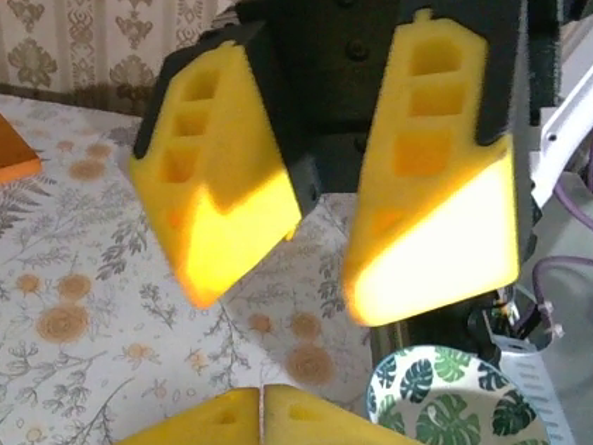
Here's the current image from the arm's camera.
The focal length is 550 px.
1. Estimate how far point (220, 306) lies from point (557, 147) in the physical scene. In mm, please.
Approximately 292 millimetres.
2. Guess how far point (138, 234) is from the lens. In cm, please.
It's roughly 52.9 centimetres from the lens.
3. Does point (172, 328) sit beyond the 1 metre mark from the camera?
no
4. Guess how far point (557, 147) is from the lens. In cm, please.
Roughly 40.7 centimetres.
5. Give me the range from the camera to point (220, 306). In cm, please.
Looks like 47.8 centimetres.
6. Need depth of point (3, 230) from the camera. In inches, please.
About 19.6 inches from the camera.
